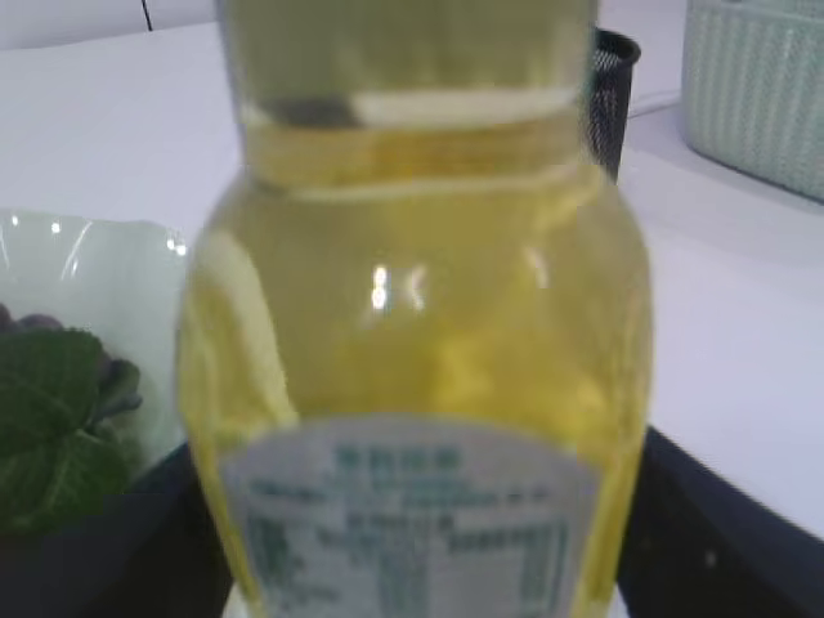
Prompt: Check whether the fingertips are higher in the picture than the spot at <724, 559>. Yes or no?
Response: Yes.

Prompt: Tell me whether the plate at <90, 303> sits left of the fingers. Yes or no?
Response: Yes.

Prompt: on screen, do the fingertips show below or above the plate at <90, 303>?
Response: Below.

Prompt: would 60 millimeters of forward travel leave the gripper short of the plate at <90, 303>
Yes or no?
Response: Yes.

